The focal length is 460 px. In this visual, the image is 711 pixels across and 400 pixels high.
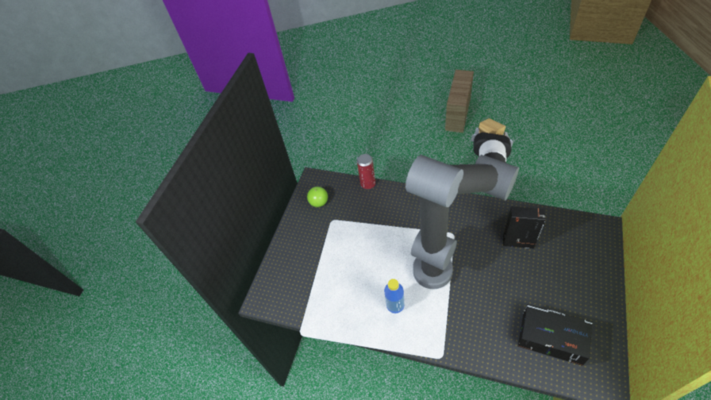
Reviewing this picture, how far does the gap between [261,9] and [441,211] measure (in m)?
2.122

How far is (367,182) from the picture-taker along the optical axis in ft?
5.231

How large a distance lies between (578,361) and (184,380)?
174.4 centimetres

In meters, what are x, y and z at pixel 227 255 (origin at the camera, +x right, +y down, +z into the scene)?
(-0.391, 0.168, 1.405)

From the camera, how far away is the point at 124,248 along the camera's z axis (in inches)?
104.80

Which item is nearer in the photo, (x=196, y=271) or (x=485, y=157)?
(x=485, y=157)

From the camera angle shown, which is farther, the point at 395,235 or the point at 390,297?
the point at 395,235

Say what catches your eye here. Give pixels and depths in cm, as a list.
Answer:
- can [366, 171]: 155.0 cm
- block [491, 127]: 135.7 cm
- box [555, 334]: 120.0 cm

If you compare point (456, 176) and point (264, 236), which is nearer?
point (456, 176)

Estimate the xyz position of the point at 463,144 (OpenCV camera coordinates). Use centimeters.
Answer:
(66.6, -34.6, 285.4)

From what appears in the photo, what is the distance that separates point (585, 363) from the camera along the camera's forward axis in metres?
1.186

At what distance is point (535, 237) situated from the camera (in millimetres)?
1373

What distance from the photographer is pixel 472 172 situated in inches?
42.24

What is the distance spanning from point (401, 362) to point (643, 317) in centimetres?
117.3

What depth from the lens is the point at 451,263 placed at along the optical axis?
4.544 ft

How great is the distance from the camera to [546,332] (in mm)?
1205

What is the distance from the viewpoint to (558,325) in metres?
1.214

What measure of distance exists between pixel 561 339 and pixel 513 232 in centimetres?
32.4
